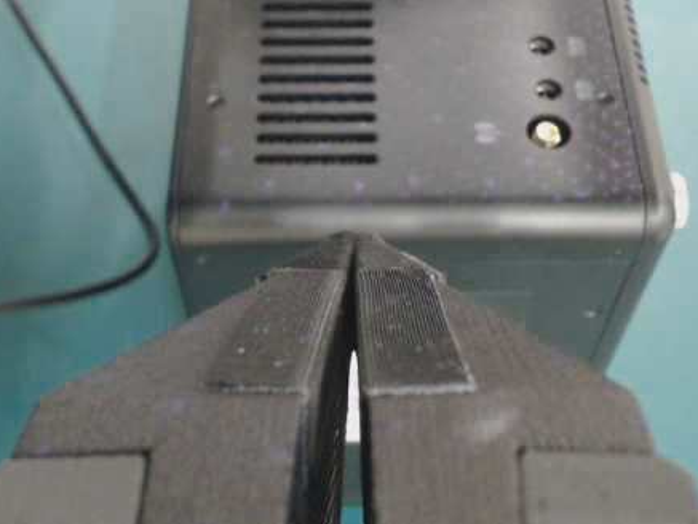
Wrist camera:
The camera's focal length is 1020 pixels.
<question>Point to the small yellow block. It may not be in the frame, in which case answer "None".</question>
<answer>None</answer>
<question>Report the depth value at the spot at (157, 198). Report lengths in m. Number only.</question>
<answer>0.459</answer>
<question>Depth to the spot at (599, 438), please. Report lengths in m. Number only.</question>
<answer>0.082</answer>
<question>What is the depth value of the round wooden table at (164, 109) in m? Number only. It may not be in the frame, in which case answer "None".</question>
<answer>None</answer>
<question>Point to the PC box, then give the depth in m. It may not be in the frame, in which case answer "None".</question>
<answer>(414, 5), 0.263 m</answer>
